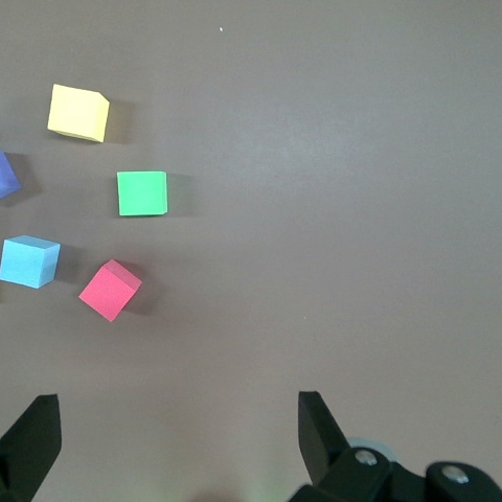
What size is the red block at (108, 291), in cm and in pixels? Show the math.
Real size ≈ 7.4 cm
Edges: (95, 309), (126, 269)
Apparent size = √((126 − 95)² + (309 − 269)²) = 51 px
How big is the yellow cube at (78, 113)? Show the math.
Real size ≈ 7.5 cm
Edges: (50, 108), (106, 118)
Apparent size = √((106 − 50)² + (118 − 108)²) = 57 px
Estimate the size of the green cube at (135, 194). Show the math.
Real size ≈ 6.7 cm
Edges: (118, 194), (166, 194)
Apparent size = 166 − 118 = 48 px
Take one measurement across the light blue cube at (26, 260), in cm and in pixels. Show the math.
Real size ≈ 7.6 cm
Edges: (2, 255), (55, 267)
Apparent size = √((55 − 2)² + (267 − 255)²) = 54 px
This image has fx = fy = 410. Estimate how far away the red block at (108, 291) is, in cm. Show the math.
Distance = focal length × real size / apparent size = 410 × 7.4 / 51 = 59.5 cm
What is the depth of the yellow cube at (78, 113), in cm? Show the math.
Distance = focal length × real size / apparent size = 410 × 7.5 / 57 = 53.9 cm
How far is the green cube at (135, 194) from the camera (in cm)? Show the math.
Distance = focal length × real size / apparent size = 410 × 6.7 / 48 = 57.2 cm
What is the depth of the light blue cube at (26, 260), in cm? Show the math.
Distance = focal length × real size / apparent size = 410 × 7.6 / 54 = 57.7 cm
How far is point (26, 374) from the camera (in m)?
0.665
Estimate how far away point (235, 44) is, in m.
0.583
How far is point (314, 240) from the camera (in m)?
0.624
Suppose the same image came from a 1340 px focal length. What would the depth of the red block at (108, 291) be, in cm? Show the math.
Distance = focal length × real size / apparent size = 1340 × 7.4 / 51 = 194.4 cm
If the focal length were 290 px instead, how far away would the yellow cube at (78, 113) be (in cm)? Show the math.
Distance = focal length × real size / apparent size = 290 × 7.5 / 57 = 38.2 cm
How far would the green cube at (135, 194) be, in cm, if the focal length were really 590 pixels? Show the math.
Distance = focal length × real size / apparent size = 590 × 6.7 / 48 = 82.4 cm
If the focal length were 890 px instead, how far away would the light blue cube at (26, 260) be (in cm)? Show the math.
Distance = focal length × real size / apparent size = 890 × 7.6 / 54 = 125.3 cm
